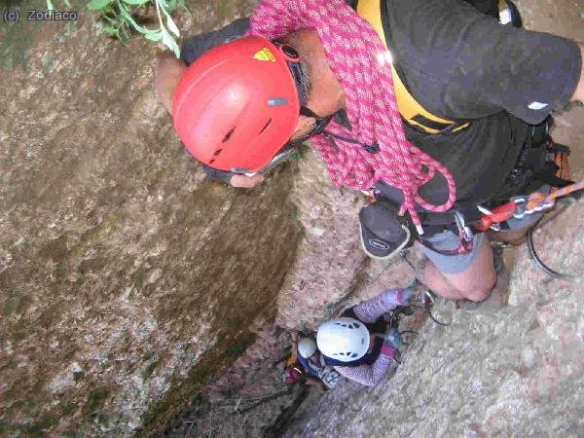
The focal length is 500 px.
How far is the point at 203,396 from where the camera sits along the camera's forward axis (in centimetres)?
514

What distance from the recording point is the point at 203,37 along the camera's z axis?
2.44 m

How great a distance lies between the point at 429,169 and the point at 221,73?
3.42 feet

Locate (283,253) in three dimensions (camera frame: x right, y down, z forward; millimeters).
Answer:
(-75, 315, 4586)

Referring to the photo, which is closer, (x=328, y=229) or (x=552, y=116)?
(x=552, y=116)

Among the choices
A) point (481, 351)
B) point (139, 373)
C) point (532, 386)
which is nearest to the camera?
point (532, 386)

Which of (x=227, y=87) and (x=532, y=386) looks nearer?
(x=227, y=87)

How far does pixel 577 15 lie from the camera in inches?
122

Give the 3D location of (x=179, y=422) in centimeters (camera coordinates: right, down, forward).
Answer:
(-113, 204, 504)

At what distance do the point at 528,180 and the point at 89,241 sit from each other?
251 centimetres

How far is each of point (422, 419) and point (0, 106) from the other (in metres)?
3.25

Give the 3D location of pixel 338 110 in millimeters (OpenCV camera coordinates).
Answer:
(182, -427, 1979)

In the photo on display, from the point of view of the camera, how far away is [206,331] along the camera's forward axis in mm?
4371

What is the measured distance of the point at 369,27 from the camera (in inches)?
67.6

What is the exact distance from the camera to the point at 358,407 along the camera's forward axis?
15.5ft

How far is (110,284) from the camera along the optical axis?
3264mm

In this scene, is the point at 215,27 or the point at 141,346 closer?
the point at 215,27

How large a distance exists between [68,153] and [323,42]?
5.06ft

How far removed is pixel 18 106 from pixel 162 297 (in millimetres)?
1750

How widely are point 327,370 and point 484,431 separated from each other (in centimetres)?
282

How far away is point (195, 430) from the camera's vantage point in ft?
17.3

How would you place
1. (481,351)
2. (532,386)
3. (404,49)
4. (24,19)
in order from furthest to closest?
(481,351), (532,386), (24,19), (404,49)

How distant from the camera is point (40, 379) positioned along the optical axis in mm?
3359
